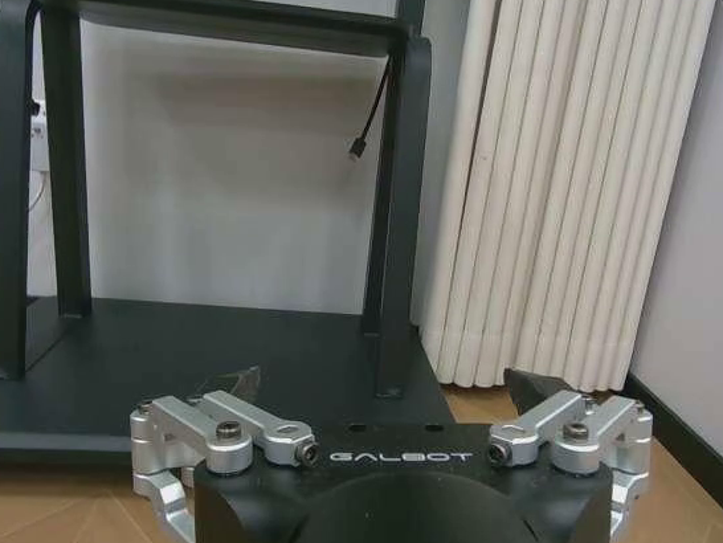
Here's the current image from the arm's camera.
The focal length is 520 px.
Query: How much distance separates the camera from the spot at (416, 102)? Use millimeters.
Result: 693 mm
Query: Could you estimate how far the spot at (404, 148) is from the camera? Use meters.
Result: 0.701 m
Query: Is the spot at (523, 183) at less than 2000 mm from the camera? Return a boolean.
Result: true
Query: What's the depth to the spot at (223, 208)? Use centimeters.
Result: 97.7 cm
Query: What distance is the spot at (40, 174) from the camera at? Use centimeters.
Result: 93.3 cm
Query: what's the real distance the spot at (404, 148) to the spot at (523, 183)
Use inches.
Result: 9.6 in
